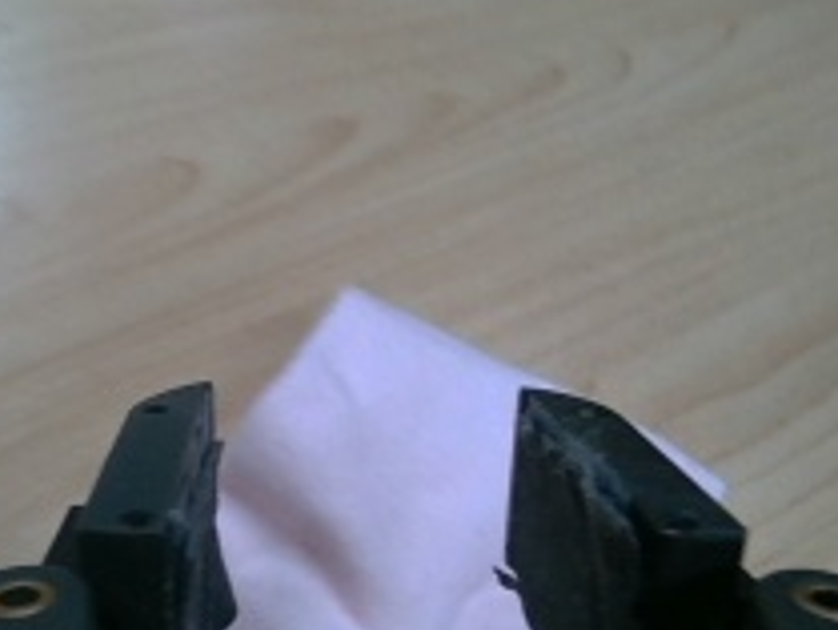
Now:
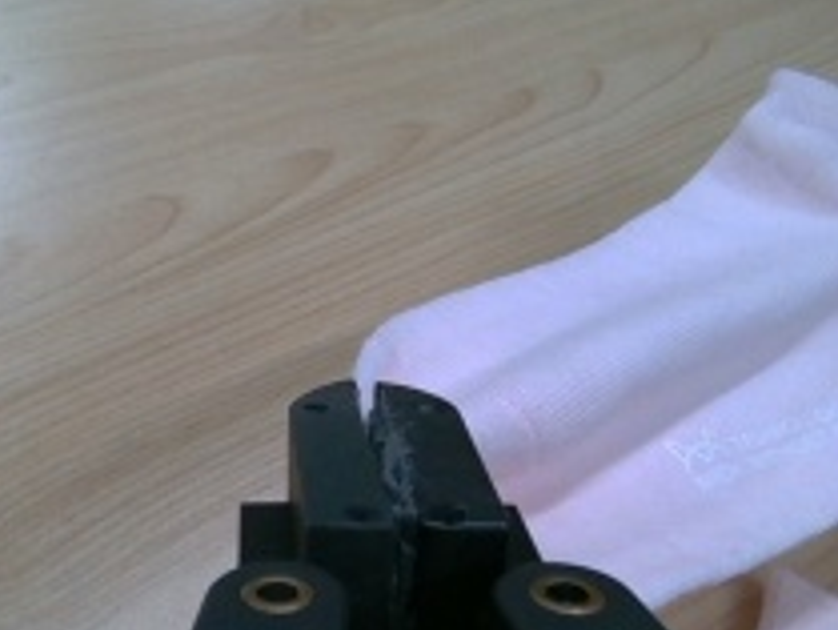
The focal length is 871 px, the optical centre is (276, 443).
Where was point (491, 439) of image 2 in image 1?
hidden
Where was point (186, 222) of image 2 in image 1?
[203, 189]
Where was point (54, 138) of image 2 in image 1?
[58, 92]
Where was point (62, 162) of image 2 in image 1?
[67, 118]
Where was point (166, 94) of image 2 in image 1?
[179, 51]
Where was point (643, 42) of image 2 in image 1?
[670, 24]
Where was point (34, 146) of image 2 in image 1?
[36, 99]
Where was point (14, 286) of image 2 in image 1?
[15, 250]
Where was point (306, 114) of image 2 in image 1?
[328, 80]
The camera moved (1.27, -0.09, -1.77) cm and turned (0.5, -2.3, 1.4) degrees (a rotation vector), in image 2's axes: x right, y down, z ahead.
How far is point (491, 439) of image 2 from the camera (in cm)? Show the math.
Same point in image 1: hidden, so can't triangulate
Depth by eye ≈ 14.3 cm
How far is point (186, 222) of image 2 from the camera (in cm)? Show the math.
Same point in image 1: (203, 189)
Lens distortion: small
Without the rotation = (203, 189) rotated by (-0.5, 2.3, -1.4) degrees = (232, 199)
Parallax in x = 232 − 186 = 46 px
Pixels from centre = 232 − 276 = -44 px
Depth = (focal length × move right − pixels from centre × move ahead) / parallax = (871 × 1.27 − (-44) × (-1.77)) / 46 = (1106.17 − 77.88) / 46 = 1028.29 / 46 = 22.4 cm
